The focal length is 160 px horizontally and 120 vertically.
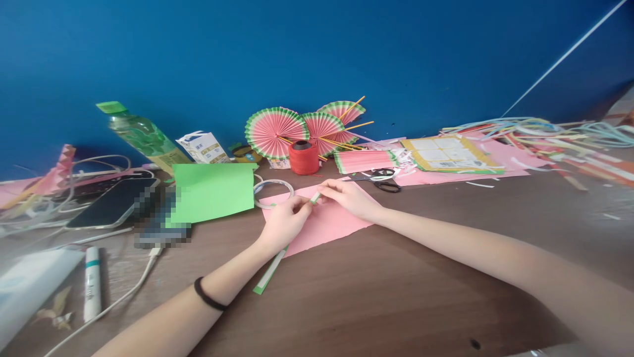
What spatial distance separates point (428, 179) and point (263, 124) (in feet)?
1.312

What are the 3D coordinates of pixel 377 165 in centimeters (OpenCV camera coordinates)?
(16.3, -4.6, 38.9)

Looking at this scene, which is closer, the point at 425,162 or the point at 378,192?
the point at 378,192

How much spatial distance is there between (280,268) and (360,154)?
1.176 ft

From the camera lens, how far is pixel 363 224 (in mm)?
269

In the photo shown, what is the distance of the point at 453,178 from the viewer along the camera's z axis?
34.6cm

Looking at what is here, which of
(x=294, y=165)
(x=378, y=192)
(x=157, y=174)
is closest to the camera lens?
(x=378, y=192)

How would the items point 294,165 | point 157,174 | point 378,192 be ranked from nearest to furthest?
point 378,192
point 294,165
point 157,174

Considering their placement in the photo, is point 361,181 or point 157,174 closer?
point 361,181

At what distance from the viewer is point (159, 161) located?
1.129 feet

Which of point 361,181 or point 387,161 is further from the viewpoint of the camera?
point 387,161

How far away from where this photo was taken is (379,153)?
0.409 m

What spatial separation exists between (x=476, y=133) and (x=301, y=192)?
1.816 feet

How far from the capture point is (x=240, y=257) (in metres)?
0.193

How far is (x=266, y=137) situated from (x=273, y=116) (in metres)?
0.062

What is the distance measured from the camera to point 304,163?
353 millimetres

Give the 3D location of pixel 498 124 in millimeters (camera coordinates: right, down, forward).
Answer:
(546, -215, 461)

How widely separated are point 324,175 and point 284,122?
0.585 feet

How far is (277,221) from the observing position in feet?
0.740

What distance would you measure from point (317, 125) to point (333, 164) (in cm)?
13.2

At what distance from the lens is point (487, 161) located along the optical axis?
1.257 ft

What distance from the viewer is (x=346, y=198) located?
0.250 meters

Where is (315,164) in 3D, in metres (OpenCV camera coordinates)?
(0.009, -0.047, 0.367)
